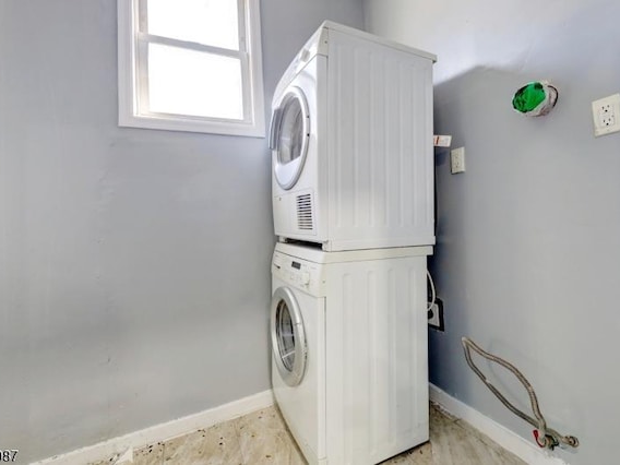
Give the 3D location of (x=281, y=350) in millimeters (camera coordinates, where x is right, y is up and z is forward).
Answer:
(-153, -625, 1526)

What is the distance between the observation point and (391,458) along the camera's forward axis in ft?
4.17

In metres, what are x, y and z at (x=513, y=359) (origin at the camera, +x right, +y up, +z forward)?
(0.88, -0.55, 1.25)

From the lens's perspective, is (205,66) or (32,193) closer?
(32,193)

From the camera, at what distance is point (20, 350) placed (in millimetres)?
1226

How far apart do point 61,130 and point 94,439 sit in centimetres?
142

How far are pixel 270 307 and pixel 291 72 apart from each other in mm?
1224

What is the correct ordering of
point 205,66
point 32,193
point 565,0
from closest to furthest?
point 565,0 < point 32,193 < point 205,66

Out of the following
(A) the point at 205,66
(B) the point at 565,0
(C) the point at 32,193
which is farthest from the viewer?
(A) the point at 205,66

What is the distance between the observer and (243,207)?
5.39 feet

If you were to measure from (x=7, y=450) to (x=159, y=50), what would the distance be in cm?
198

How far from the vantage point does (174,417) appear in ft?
4.86

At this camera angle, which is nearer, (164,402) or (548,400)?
(548,400)

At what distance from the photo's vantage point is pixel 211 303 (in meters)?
1.56

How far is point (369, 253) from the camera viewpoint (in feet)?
3.92

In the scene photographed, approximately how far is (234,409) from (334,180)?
1368mm

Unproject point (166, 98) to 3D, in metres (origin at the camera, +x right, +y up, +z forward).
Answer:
(-0.77, 0.72, 1.56)

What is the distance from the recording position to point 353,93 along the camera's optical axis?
3.84 ft

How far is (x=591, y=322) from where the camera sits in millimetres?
1026

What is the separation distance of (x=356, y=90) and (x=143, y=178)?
1.10 m

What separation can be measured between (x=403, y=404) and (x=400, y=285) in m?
0.52

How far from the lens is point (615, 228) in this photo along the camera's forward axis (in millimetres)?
956
